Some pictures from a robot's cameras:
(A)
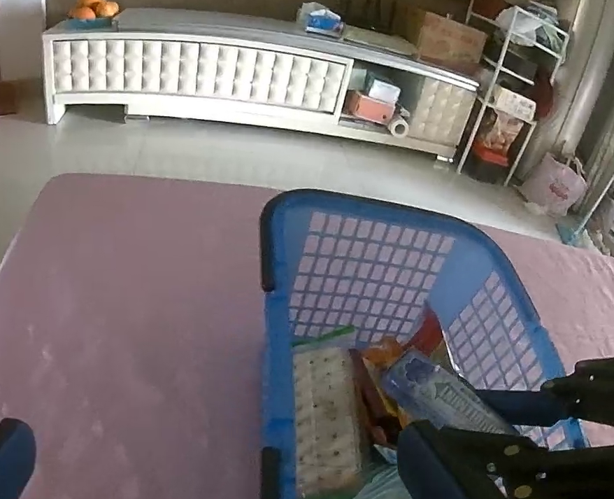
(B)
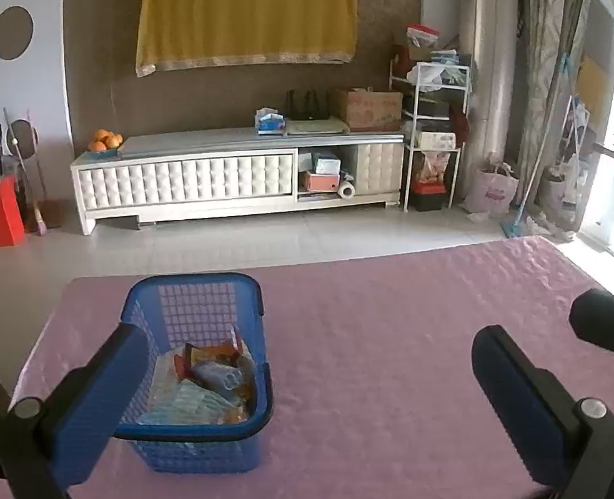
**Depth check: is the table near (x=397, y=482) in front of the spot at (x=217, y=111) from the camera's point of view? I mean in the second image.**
Yes

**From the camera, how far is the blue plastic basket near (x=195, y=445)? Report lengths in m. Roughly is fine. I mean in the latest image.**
0.3

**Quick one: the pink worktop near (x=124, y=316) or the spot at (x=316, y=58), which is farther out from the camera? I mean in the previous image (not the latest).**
spot at (x=316, y=58)

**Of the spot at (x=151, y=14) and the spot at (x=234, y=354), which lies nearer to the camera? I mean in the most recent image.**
spot at (x=234, y=354)

